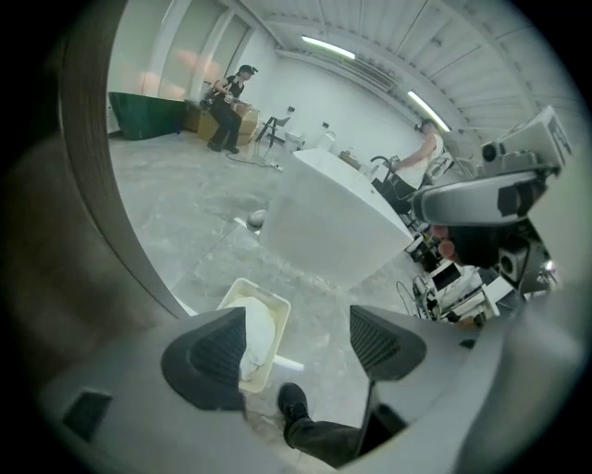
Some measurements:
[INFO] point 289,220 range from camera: 28.5 inches.
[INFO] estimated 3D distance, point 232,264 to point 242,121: 86.2 inches.
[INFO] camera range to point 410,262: 79.9 inches.
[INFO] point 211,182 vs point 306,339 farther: Point 211,182.
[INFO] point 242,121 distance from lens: 65.6 inches.
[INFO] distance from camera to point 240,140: 76.7 inches.
